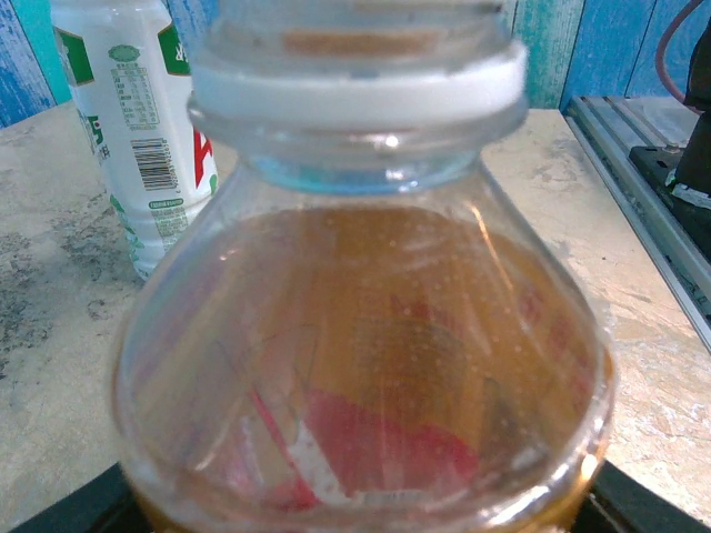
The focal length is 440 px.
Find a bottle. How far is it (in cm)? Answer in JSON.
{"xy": [122, 52], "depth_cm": 19.9}
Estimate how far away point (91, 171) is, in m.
0.44
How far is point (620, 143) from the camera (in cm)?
46.4
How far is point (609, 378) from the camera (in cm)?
21.7
